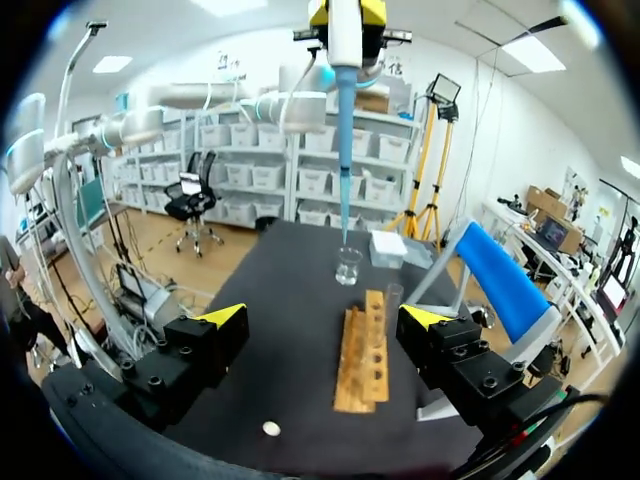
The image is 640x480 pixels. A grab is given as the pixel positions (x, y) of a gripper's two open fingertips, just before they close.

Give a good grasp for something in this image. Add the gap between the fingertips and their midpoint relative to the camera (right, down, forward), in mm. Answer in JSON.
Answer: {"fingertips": [[333, 261], [363, 266]], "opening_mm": 83, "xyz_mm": [66, 84, 567]}

